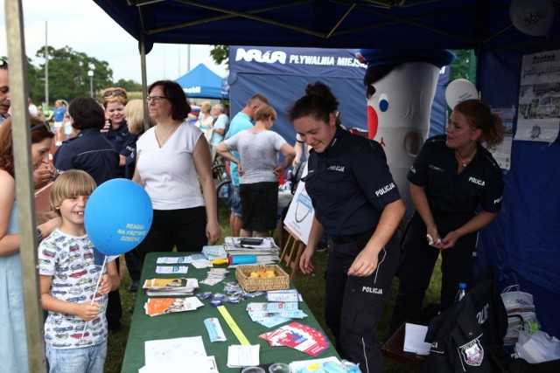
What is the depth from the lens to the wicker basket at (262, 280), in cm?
205.7
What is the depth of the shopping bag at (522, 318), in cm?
294.1
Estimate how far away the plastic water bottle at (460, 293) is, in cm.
229.7
